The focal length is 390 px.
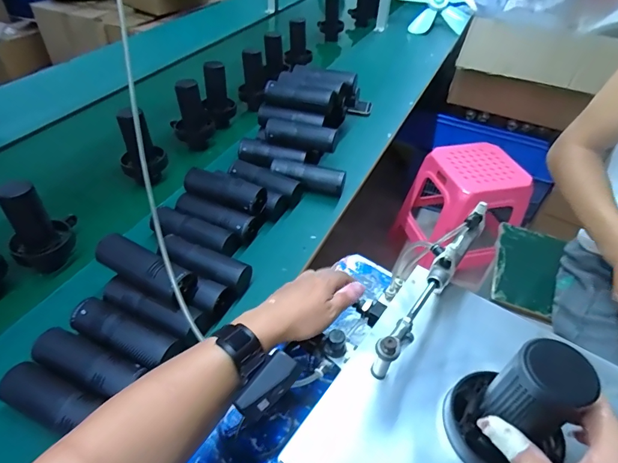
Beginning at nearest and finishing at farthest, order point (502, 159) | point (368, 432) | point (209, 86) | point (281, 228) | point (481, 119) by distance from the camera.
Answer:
point (368, 432) → point (281, 228) → point (209, 86) → point (502, 159) → point (481, 119)

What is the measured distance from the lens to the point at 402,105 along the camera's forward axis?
1195 millimetres

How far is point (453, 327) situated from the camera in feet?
1.55

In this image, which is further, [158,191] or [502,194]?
[502,194]

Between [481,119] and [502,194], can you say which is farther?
[481,119]

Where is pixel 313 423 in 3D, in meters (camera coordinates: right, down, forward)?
(0.004, 0.189, 0.384)

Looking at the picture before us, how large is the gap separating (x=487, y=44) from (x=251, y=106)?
38.09 inches

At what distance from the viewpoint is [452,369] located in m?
0.43

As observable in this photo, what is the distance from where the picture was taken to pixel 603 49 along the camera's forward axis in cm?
126.7

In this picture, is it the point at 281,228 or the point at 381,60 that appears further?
the point at 381,60

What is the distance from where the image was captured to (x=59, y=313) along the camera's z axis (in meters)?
0.63

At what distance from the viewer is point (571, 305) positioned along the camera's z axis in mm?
724

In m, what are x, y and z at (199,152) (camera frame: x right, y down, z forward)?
(-0.283, -0.203, 0.986)

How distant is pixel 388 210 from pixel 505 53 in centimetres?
90.6

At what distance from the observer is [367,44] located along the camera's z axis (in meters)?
1.67

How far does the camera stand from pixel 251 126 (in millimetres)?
1133

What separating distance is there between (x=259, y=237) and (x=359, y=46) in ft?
4.03

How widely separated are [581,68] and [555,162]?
865 millimetres

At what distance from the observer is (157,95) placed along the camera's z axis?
138.8 cm

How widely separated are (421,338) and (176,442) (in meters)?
0.28

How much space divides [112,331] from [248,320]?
0.25 metres

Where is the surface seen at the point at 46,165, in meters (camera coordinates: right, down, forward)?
(-0.758, -0.190, 1.079)

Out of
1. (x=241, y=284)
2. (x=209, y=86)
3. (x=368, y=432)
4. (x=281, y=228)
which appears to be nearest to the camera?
(x=368, y=432)
